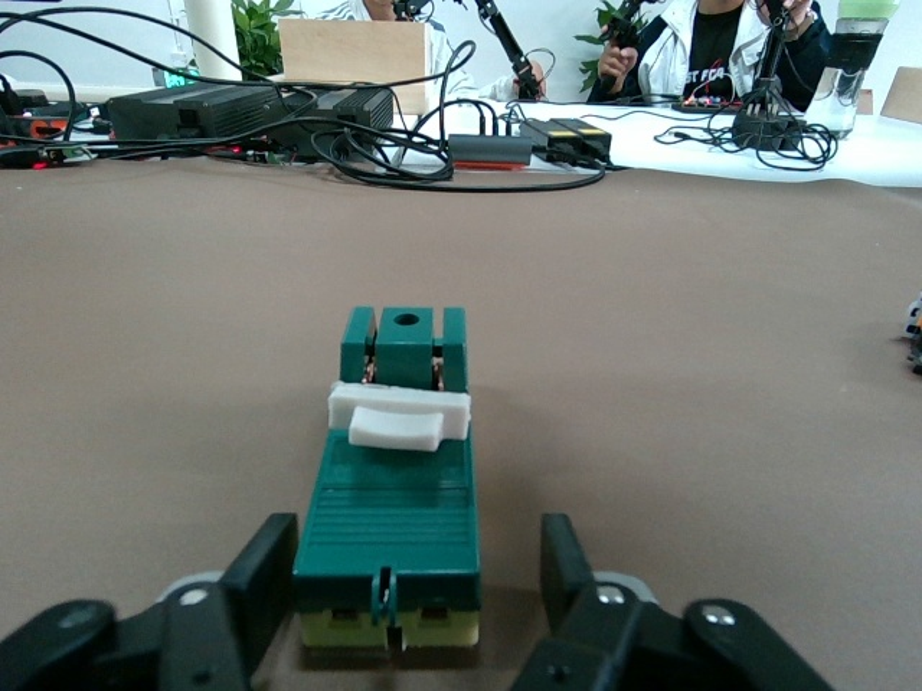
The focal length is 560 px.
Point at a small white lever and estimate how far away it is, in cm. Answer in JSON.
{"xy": [399, 416], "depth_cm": 15.0}
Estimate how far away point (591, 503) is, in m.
0.187
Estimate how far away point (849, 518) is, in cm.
18.4
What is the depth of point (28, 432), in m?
0.210
